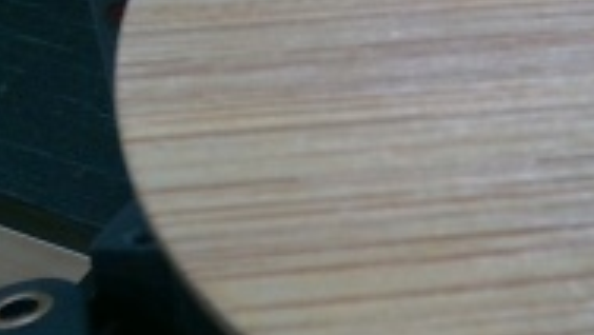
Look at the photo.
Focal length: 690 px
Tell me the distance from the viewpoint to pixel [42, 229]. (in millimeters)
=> 188
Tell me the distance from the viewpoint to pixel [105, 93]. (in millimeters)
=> 219
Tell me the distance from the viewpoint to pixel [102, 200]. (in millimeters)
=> 183
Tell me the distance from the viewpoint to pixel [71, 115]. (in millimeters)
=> 211
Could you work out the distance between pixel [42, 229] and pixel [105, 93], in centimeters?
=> 4.9
